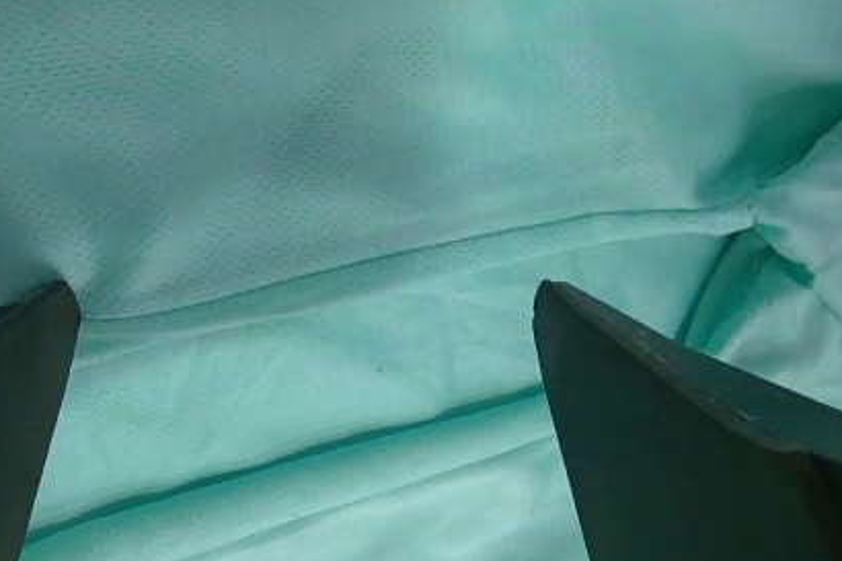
The straight-line distance between the gripper tips and the cloth near x=325, y=109 is 35 mm.
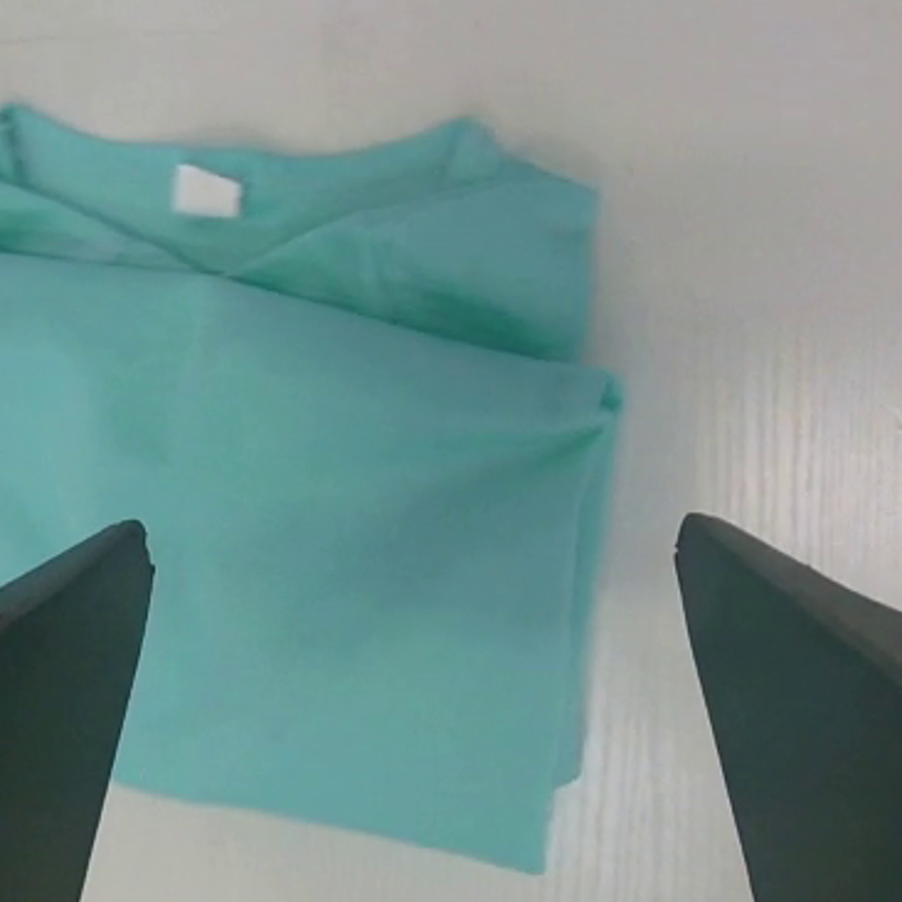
The straight-line distance between the gripper tips and the teal shirt near x=247, y=491 is 184 mm.
